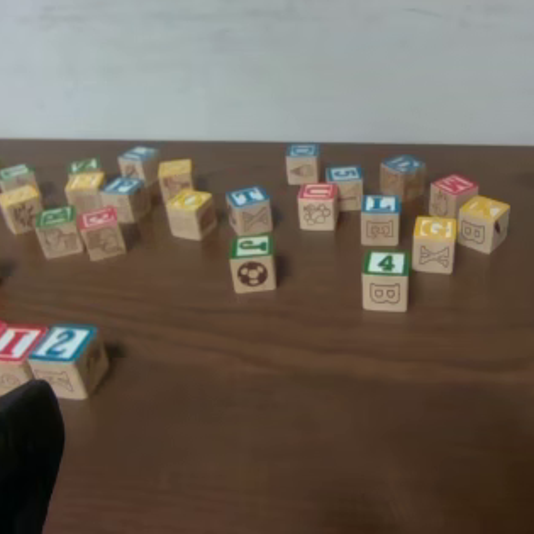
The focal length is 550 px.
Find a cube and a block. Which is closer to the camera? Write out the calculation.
Cube: at (482, 212), depth ≈ 42.0 cm
Block: at (68, 358), depth ≈ 30.3 cm
Comparison: 30.3 < 42.0
Answer: block
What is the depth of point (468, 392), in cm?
31.2
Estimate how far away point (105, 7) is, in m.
0.589
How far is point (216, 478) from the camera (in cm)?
27.2
